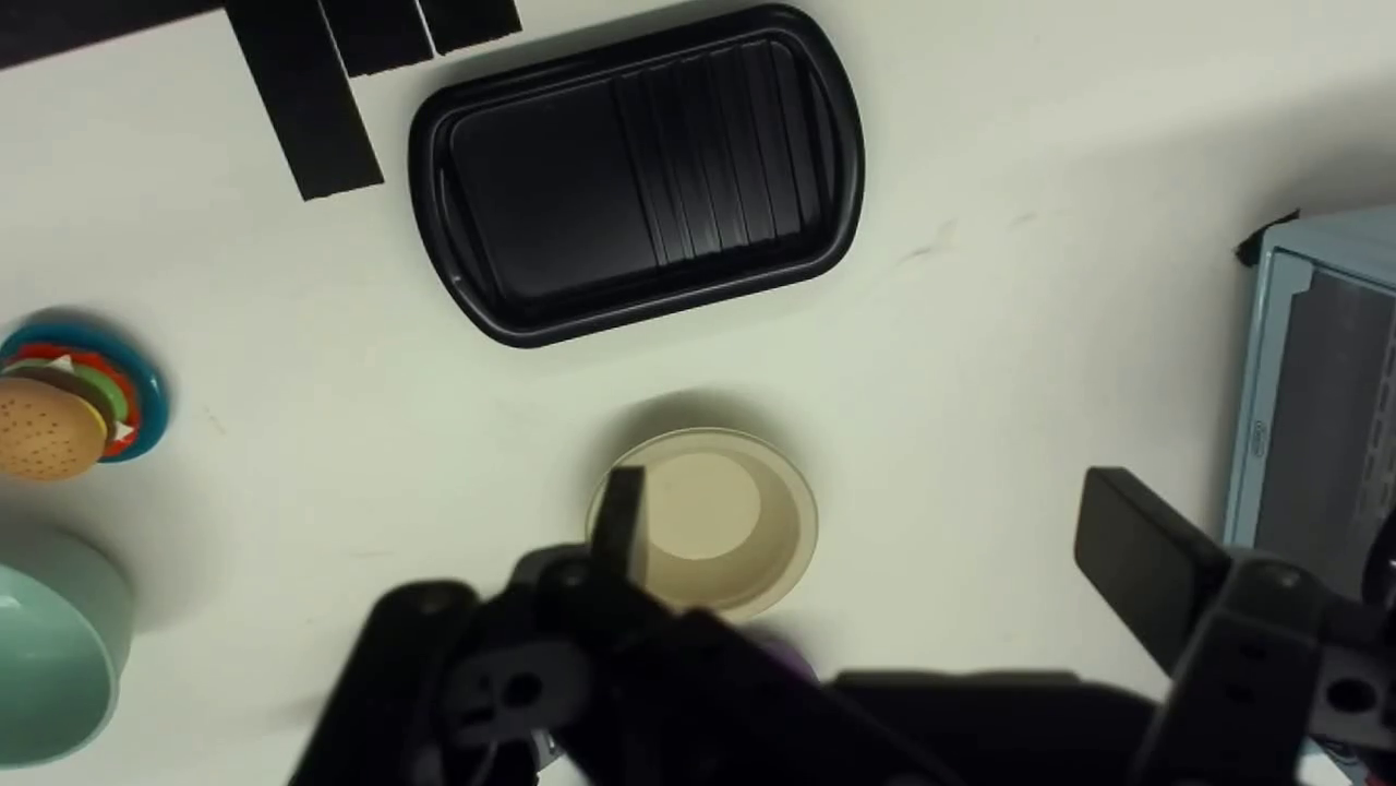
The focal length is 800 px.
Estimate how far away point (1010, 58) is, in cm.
47.2
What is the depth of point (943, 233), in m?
0.51
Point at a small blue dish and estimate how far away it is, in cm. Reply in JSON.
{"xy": [155, 404], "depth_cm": 50.9}
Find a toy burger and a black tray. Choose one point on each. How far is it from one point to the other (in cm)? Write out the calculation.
Toy burger: pixel (48, 426), depth ≈ 46.5 cm
Black tray: pixel (545, 209), depth ≈ 48.4 cm
Difference across the image ≈ 31.4 cm
Depth difference = 48.4 − 46.5 = 1.9 cm
Total distance = √(difference across the image² + depth difference²) = √(31.4² + 1.9²) = 31.5 cm
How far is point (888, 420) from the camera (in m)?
0.56
